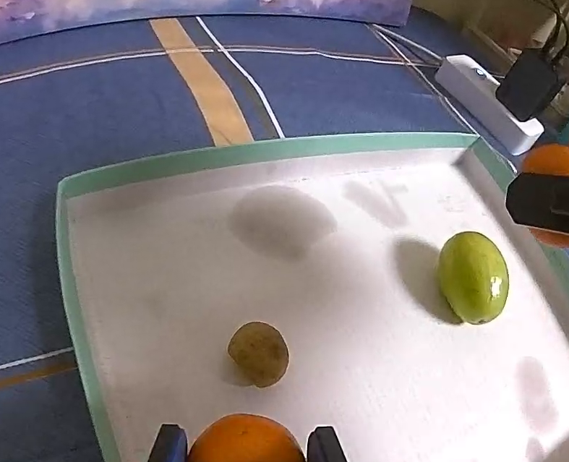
the point at (450, 291) observed depth	22.7 cm
camera-nearest of the point at (261, 374) and the point at (475, 43)	The point at (261, 374)
viewer distance to the point at (29, 40)	31.4 cm
more distant of the point at (391, 122) / the point at (406, 225)	The point at (391, 122)
measured distance the point at (450, 291) to the point at (29, 40)	37.5 cm
d(the point at (475, 43), the point at (116, 194))	56.3 cm
the point at (406, 225) to the point at (391, 122) straight line	10.5 cm
